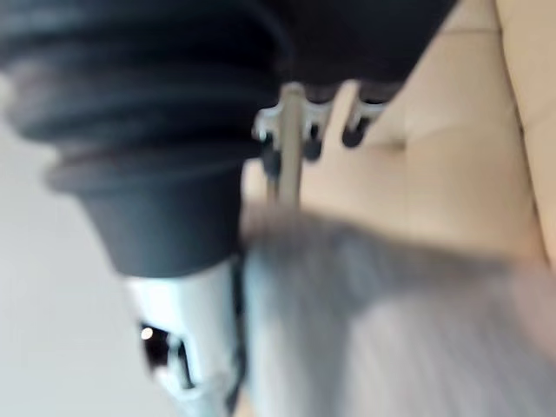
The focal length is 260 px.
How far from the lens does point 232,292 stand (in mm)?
78

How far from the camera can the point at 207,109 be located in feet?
0.158

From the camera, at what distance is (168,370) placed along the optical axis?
7.9 cm

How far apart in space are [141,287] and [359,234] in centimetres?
7.0

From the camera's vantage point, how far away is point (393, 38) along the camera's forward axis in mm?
57

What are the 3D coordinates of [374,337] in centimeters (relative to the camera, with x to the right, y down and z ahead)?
(2.9, 3.3, 7.3)

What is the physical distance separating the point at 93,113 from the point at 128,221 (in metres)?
0.026

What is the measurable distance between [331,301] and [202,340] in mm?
40

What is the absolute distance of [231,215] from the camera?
64 millimetres

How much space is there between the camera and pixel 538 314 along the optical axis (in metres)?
0.078

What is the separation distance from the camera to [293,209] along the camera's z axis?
3.60 inches

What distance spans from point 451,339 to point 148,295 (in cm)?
8.6

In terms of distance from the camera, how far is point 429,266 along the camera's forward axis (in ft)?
0.277

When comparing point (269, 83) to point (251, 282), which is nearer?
point (269, 83)

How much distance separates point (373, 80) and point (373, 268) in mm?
53

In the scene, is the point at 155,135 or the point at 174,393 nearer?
the point at 155,135

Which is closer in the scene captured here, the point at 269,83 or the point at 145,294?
the point at 269,83

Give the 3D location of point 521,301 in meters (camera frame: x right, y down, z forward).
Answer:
(0.077, 0.025, 0.079)

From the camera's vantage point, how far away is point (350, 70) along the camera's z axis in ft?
0.205

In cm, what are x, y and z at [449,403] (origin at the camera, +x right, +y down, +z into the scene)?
(4.8, 5.0, 6.9)

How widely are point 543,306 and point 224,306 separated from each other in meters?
0.100
